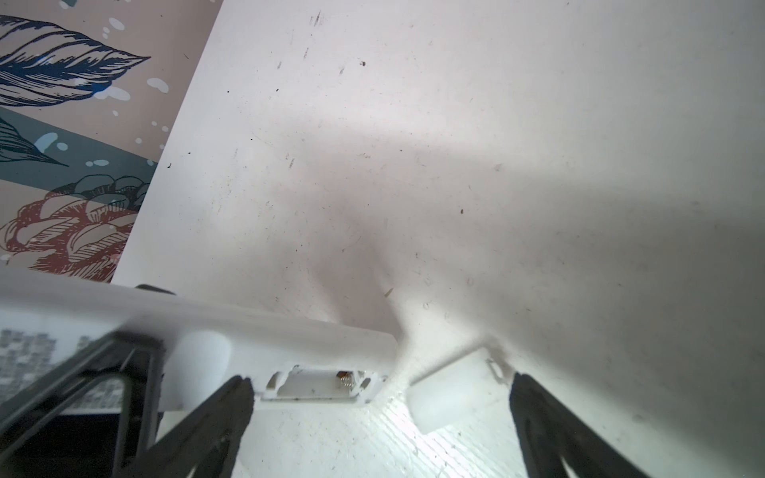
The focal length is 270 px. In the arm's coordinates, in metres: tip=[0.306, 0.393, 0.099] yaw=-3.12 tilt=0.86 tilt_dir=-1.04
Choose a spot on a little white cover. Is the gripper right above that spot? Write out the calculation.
Little white cover: at (451, 392)
Where the gripper would land: (446, 354)
Error right in the picture ≈ 0.001 m
Error up in the picture ≈ -0.020 m
Picture right, in the arm's axes = (cos(yaw), sin(yaw)) = (cos(-3.12), sin(-3.12)) = (-1.000, -0.022)
Picture up, in the arm's axes = (-sin(yaw), cos(yaw)) = (0.022, -1.000)
Move = error right × picture right + error up × picture up = 0.001 × (-1.000, -0.022) + (-0.020) × (0.022, -1.000) = (-0.001, 0.020) m
New position = tip + move = (0.306, 0.393) + (-0.001, 0.020) = (0.305, 0.413) m
Distance to move = √((-0.001)² + 0.020²) = 0.02002 m
Lined up (within 0.02 m)? 0.02002 ≥ 0.02, so no
